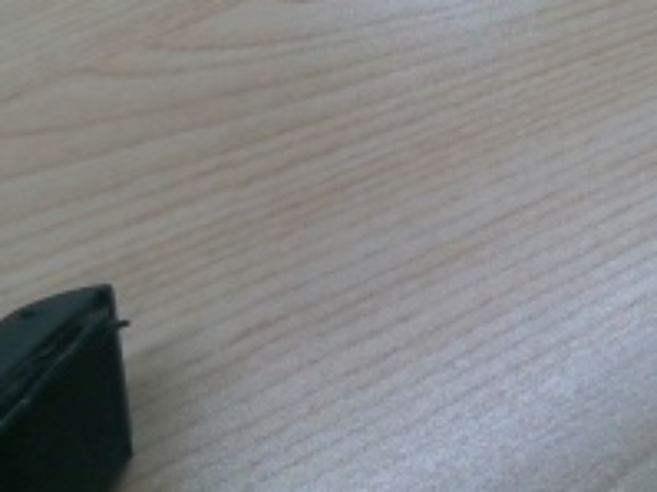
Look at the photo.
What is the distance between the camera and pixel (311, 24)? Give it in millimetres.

The depth is 135 mm.

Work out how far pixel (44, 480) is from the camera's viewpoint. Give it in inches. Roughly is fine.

3 in or so.

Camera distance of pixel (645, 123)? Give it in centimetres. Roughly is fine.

Close to 12 cm.

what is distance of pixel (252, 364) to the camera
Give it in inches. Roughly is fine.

Estimated at 4 in.

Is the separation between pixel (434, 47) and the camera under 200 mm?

yes

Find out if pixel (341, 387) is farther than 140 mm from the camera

no

